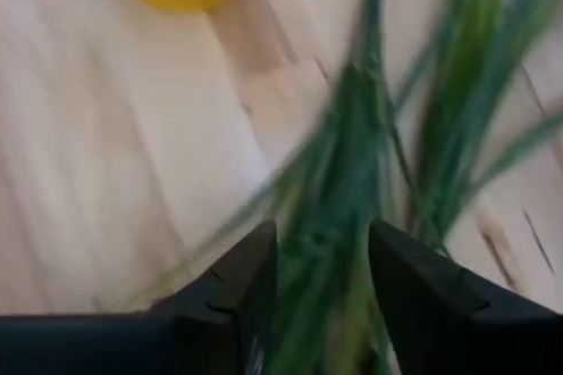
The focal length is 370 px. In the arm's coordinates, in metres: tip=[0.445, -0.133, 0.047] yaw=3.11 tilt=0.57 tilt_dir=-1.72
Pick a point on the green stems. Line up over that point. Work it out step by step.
Green stems: at (342, 231)
Where the gripper would land: (305, 242)
Error right in the image ≈ 0.015 m
Error up in the image ≈ 0.004 m
Image right, in the arm's axes = (cos(yaw), sin(yaw)) = (cos(3.11), sin(3.11)) = (-1.000, 0.032)
Image up, in the arm's axes = (-sin(yaw), cos(yaw)) = (-0.032, -1.000)
Move = error right * image right + error up * image up = 0.015 * (-1.000, 0.032) + 0.004 * (-0.032, -1.000) = (-0.015, -0.004) m
Target = tip + move = (0.445, -0.133) + (-0.015, -0.004) = (0.430, -0.137) m
Distance to move = sqrt((-0.015)^2 + (-0.004)^2) = 0.016 m
Lined up before the move (within 0.02 m)? 0.016 < 0.02, so yes
